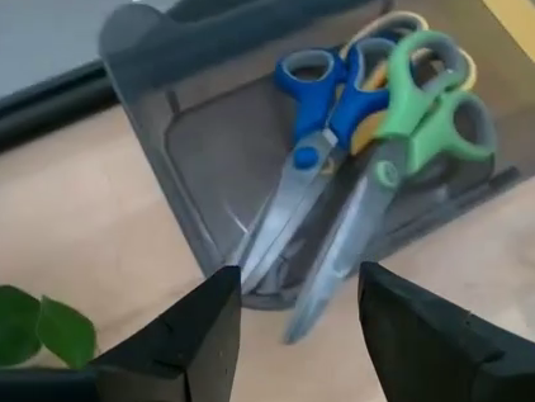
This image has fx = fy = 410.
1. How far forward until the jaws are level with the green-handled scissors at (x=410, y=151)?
65 mm
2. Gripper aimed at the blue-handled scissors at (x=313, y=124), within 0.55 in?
Nope
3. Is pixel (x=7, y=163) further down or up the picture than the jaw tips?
Up
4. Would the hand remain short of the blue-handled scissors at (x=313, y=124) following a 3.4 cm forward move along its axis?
Yep
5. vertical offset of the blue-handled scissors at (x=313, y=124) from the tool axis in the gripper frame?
Up by 27 mm
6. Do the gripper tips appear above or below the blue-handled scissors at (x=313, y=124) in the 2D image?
Below
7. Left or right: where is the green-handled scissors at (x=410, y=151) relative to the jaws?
Right
